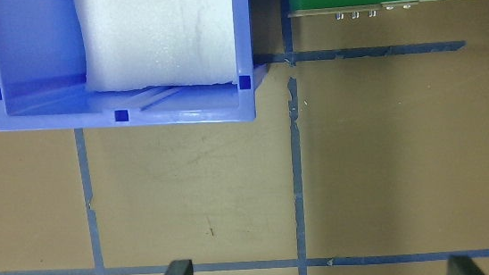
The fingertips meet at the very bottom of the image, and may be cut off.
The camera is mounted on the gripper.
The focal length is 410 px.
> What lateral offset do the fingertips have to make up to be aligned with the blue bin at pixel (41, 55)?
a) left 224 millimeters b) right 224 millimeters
a
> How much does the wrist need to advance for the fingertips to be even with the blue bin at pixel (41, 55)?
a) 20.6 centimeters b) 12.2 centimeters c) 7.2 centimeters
a
